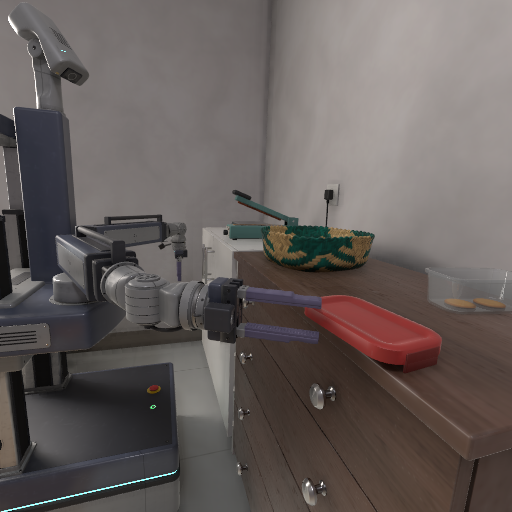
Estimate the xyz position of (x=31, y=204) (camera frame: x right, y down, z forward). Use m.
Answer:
(-0.612, -0.140, 0.809)

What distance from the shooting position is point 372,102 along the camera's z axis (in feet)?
3.14

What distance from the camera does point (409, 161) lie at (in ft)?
2.68

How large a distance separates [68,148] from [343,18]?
1.06 meters

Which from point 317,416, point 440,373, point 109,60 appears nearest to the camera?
point 440,373

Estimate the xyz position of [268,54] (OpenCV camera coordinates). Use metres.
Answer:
(0.077, -1.248, 1.838)

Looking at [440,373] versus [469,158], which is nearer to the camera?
[440,373]

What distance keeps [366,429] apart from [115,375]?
111.0 cm

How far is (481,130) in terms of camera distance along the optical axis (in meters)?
0.63

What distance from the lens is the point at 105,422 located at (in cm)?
93.8

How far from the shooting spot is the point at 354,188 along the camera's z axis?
3.458 ft

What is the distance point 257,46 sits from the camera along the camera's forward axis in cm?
181.1

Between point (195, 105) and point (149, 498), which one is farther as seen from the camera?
point (195, 105)

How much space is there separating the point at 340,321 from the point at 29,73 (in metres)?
1.98

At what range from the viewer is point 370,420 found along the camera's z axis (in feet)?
1.15

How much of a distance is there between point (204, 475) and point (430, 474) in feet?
3.39

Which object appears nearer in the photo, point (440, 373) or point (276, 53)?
point (440, 373)

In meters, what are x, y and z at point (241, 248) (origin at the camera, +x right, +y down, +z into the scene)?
(-0.051, -0.026, 1.041)

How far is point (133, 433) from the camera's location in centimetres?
89.9

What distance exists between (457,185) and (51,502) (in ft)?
4.24

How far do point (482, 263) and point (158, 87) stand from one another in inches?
70.10

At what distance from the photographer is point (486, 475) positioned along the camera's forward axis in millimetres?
258

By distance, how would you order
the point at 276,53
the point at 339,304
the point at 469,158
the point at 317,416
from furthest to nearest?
the point at 276,53 → the point at 469,158 → the point at 317,416 → the point at 339,304
